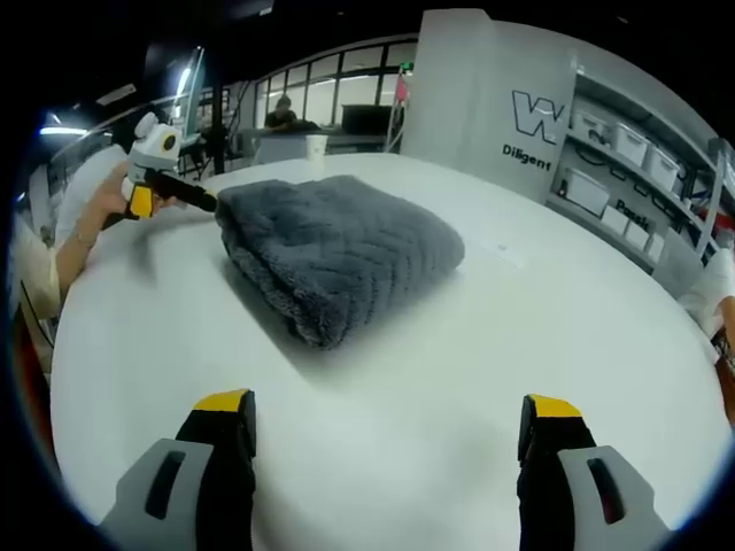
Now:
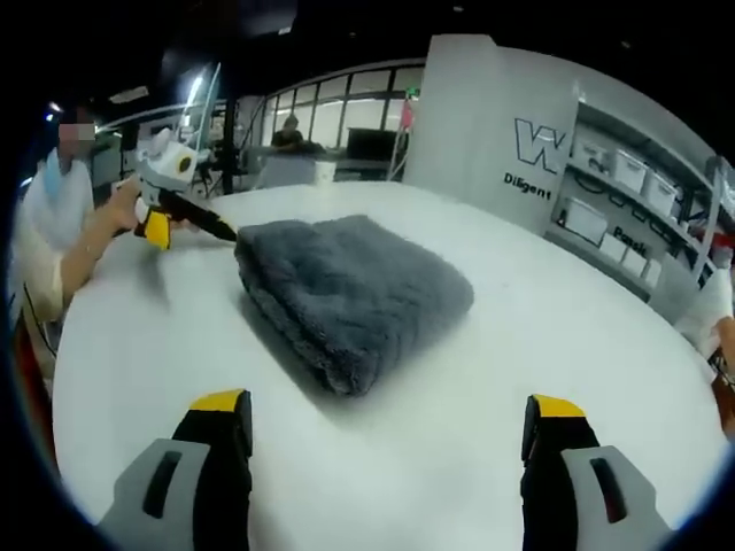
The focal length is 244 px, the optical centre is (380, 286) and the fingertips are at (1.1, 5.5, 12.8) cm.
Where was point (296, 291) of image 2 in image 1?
[270, 244]
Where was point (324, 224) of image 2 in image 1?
[308, 184]
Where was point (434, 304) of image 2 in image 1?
[416, 250]
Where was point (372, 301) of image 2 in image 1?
[347, 246]
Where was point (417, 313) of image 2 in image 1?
[396, 258]
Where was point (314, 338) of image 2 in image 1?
[284, 285]
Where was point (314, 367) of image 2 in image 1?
[285, 316]
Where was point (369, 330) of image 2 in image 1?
[341, 272]
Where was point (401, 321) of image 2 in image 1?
[377, 265]
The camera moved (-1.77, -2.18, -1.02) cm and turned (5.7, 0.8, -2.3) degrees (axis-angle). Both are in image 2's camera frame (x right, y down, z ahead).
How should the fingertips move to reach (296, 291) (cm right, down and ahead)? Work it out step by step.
Same point in image 1: (270, 244)
Lens distortion: too large to triangulate
Depth ≈ 17.3 cm
Right of the camera ≈ -6.2 cm
Down from the camera ≈ 0.4 cm
Offset = (right, down, depth) − fingertips = (-6.2, 0.4, 17.3) − (1.1, 5.5, 12.8) = (-7.3, -5.1, 4.5) cm
Between the fingers? no
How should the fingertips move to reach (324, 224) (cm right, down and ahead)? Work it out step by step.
Same point in image 1: (308, 184)
Lens distortion: too large to triangulate
Depth ≈ 26.0 cm
Right of the camera ≈ -6.2 cm
Down from the camera ≈ -6.9 cm
Offset = (right, down, depth) − fingertips = (-6.2, -6.9, 26.0) − (1.1, 5.5, 12.8) = (-7.3, -12.4, 13.2) cm
Between the fingers? no
